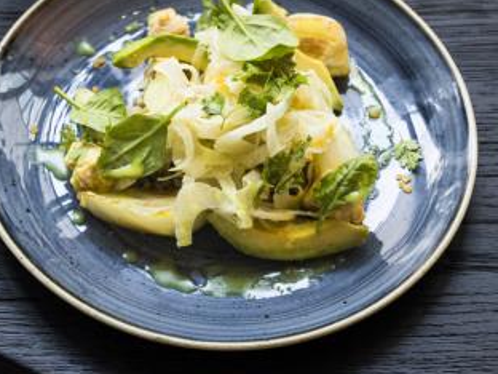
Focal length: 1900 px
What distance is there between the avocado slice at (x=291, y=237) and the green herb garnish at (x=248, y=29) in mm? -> 109
